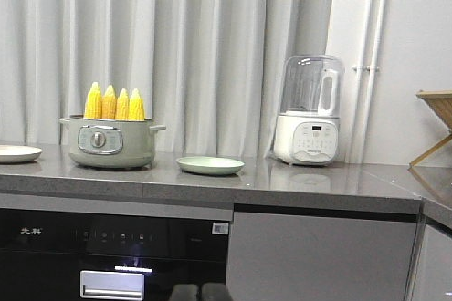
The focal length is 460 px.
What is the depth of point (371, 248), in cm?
115.6
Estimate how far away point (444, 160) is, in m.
1.730
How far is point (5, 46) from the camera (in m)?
1.653
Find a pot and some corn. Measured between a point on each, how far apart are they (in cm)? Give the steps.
Pot: pixel (101, 143), depth ≈ 119.0 cm
Corn: pixel (135, 104), depth ≈ 133.4 cm
Offset in the image plane ≈ 14.9 cm
Depth offset = 133.4 - 119.0 = 14.4 cm
Total distance = sqrt(offset in the image plane^2 + depth offset^2) = sqrt(14.9^2 + 14.4^2) = 20.7 cm
